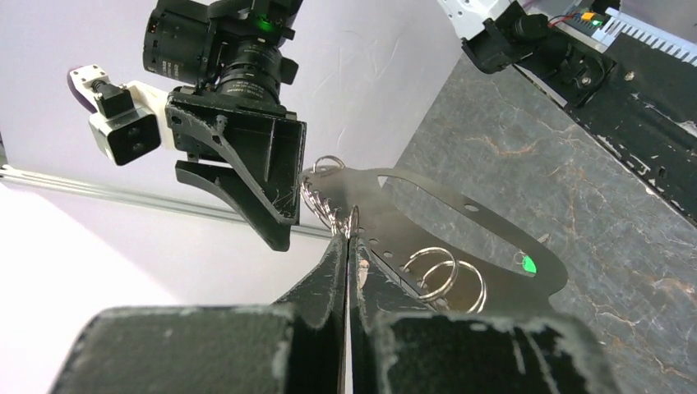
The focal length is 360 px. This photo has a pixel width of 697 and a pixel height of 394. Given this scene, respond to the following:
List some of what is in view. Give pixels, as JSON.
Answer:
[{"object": "keyring", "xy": [454, 266]}]

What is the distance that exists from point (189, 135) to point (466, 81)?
2.112 feet

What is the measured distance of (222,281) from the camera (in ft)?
3.14

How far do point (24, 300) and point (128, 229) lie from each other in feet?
0.89

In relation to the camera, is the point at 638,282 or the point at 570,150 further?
the point at 570,150

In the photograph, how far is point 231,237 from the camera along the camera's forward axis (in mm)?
1031

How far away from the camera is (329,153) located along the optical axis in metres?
0.98

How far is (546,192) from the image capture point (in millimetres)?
513

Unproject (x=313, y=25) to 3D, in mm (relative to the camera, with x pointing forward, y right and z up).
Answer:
(751, -86, 368)

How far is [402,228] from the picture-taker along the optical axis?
16.4cm

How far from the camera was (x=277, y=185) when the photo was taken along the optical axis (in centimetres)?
25.4

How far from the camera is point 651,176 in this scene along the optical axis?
0.39 metres

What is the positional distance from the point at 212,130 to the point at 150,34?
4.45 inches

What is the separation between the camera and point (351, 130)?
939 millimetres

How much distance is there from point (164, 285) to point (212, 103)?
0.87 m

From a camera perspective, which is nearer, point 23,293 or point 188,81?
point 188,81

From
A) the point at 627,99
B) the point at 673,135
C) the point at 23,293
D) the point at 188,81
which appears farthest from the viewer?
the point at 23,293

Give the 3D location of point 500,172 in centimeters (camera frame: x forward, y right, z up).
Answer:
(60.9, 25.1, 4.4)
